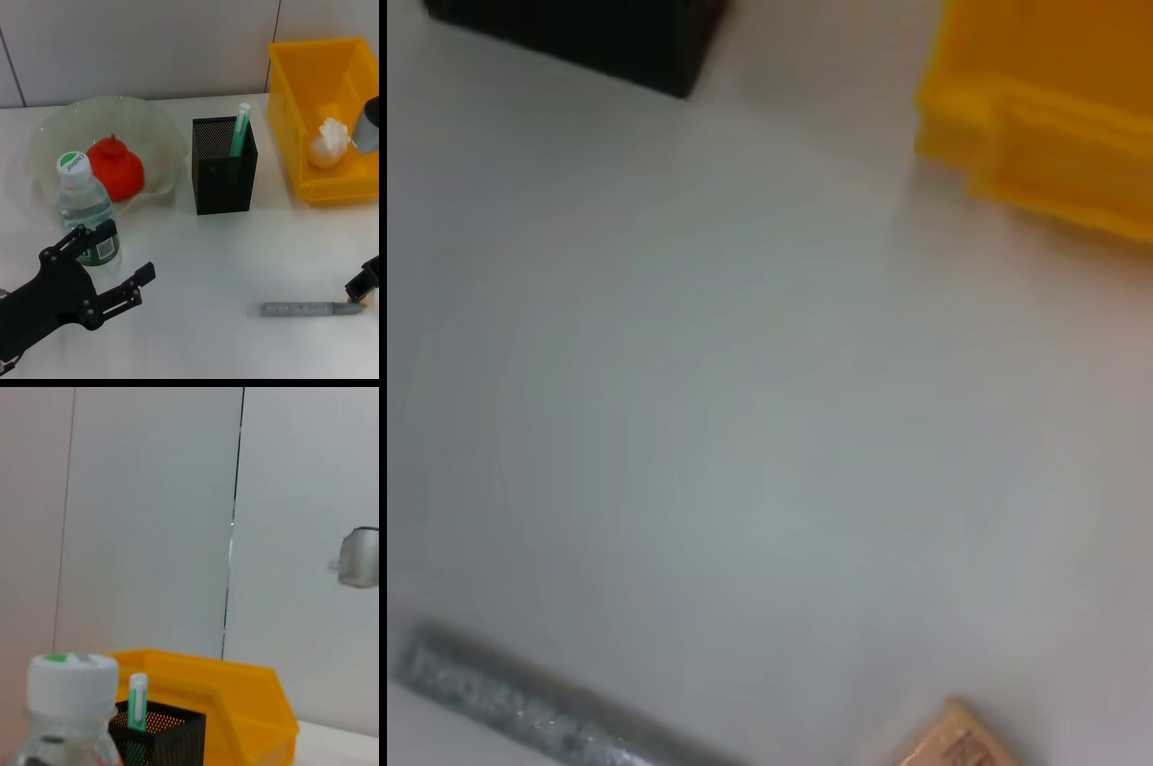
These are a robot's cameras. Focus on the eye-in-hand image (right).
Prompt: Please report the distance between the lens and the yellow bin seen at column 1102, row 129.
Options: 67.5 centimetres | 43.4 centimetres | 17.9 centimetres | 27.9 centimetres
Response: 17.9 centimetres

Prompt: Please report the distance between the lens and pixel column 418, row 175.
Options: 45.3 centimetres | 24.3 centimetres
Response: 24.3 centimetres

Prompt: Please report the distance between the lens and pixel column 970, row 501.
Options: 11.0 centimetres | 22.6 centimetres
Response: 22.6 centimetres

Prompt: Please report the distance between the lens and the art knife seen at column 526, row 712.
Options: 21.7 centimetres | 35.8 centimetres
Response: 21.7 centimetres

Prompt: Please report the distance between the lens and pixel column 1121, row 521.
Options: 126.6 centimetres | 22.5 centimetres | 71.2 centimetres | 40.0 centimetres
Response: 22.5 centimetres

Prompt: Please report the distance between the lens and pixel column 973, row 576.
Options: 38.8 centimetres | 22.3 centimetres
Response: 22.3 centimetres

